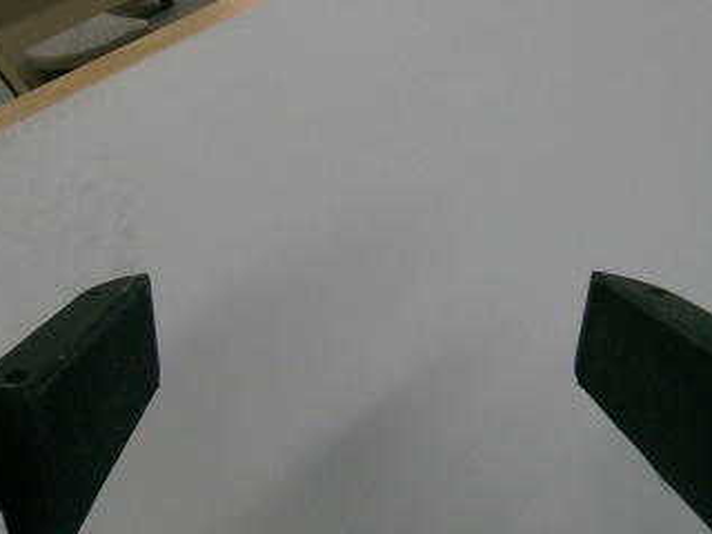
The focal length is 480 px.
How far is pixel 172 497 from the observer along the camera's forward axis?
145mm

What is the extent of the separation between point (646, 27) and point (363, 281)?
21.0 cm

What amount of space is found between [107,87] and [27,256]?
14.7 cm

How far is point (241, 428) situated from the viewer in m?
0.16

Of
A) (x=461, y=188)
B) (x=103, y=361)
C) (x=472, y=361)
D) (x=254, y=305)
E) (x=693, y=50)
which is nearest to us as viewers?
(x=103, y=361)

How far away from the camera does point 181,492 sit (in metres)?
0.14

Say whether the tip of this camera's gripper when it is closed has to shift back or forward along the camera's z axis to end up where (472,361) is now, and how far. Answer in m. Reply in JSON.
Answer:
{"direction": "forward", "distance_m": 0.046}

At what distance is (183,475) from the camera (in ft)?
0.49

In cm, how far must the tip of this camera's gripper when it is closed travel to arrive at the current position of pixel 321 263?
8.1

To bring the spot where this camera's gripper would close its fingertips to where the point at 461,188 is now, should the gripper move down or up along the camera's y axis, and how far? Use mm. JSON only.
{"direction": "up", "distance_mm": 41}

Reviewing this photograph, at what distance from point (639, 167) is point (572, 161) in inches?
0.96

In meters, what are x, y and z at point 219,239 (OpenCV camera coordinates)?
(-0.061, -0.012, 0.210)

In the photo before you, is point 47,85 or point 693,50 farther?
point 47,85

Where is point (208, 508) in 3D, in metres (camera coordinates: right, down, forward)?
(-0.045, 0.073, 0.142)

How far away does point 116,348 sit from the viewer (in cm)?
7.7

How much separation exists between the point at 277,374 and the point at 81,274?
11.1cm

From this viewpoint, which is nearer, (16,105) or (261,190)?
(261,190)

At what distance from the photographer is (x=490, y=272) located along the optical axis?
0.18 m

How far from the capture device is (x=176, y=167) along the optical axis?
246 mm

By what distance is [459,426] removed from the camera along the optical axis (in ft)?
0.48

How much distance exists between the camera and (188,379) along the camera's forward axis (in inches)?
6.66

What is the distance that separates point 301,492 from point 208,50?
0.29m

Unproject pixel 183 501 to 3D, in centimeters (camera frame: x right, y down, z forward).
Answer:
(-5.3, 7.2, 14.4)

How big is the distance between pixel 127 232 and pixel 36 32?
1215mm

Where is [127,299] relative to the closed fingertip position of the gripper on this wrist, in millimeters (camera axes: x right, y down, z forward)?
(-40, -2, -31)

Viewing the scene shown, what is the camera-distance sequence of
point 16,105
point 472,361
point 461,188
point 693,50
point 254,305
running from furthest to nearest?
point 16,105
point 693,50
point 461,188
point 254,305
point 472,361

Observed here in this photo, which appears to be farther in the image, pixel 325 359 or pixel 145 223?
pixel 145 223
